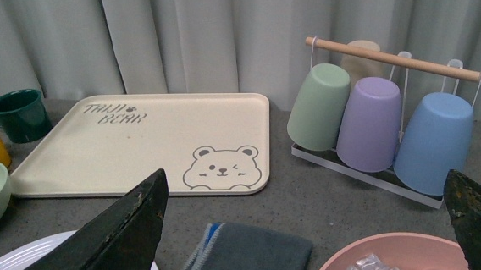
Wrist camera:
Q: Left or right: which direction should I push the pink bowl @ (418, 254) to widen its gap from the photo's centre line?
A: right
Q: Is it false that the pink bowl @ (418, 254) sits right of the photo's centre?
A: no
